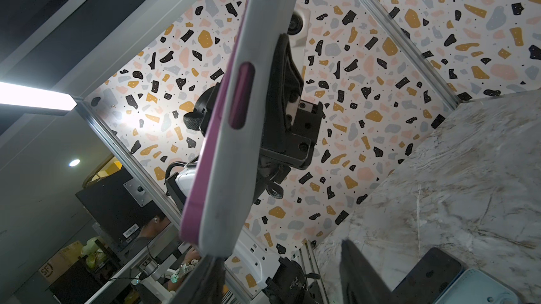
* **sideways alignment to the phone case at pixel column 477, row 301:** 10.9 inches right
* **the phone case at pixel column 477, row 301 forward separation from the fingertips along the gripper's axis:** 4.2 inches
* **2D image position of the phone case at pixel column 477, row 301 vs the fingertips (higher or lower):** lower
